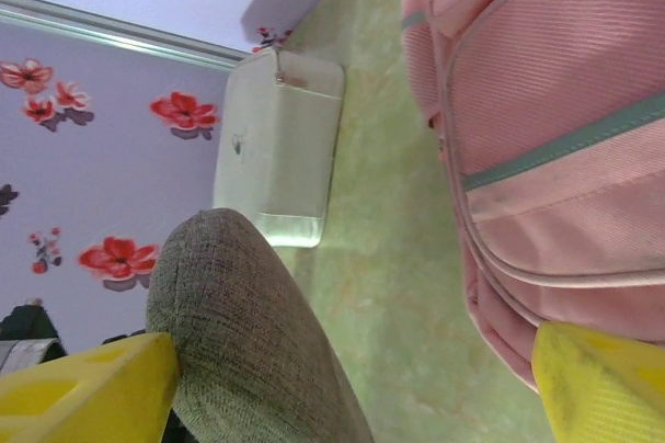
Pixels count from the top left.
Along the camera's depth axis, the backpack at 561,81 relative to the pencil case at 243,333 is farther.
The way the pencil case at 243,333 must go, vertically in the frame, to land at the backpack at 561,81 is up.
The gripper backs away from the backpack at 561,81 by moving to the left.
